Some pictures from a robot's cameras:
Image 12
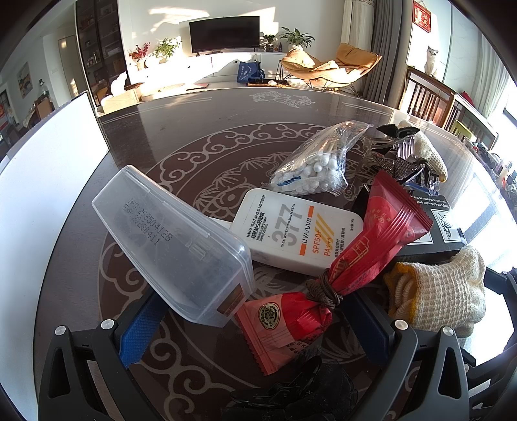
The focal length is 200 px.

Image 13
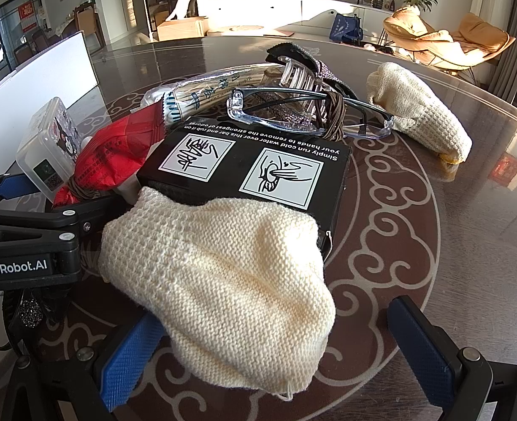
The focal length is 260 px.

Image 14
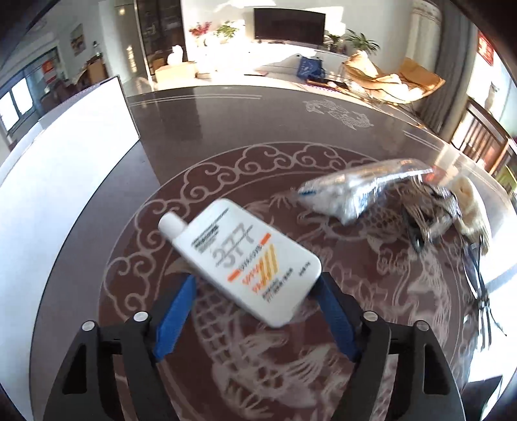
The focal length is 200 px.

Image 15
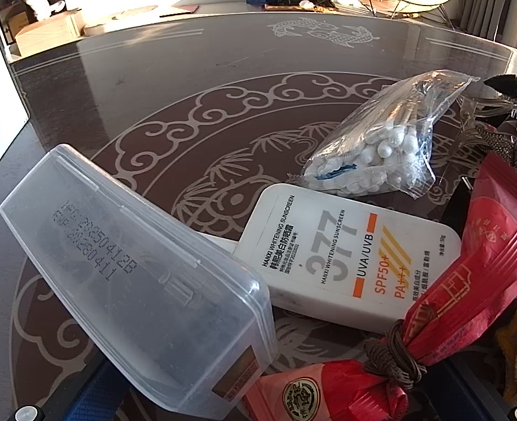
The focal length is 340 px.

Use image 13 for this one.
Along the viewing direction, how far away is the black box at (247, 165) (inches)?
4.7
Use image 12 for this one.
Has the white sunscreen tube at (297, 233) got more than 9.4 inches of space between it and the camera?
nope
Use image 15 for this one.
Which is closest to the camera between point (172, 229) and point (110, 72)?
point (172, 229)
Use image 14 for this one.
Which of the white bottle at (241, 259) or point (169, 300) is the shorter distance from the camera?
point (169, 300)
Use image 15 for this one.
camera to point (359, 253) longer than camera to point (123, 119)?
nope
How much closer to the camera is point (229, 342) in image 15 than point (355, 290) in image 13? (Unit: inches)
2.0
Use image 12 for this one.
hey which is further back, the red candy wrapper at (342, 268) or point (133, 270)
point (133, 270)
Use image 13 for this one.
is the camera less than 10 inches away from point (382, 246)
yep
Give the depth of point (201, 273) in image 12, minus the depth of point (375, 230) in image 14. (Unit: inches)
-2.8
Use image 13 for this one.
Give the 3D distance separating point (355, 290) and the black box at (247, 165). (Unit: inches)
3.1
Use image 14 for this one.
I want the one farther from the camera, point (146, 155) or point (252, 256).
point (146, 155)
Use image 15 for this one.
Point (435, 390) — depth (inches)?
3.4
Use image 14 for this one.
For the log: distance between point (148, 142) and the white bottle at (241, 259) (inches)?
8.2
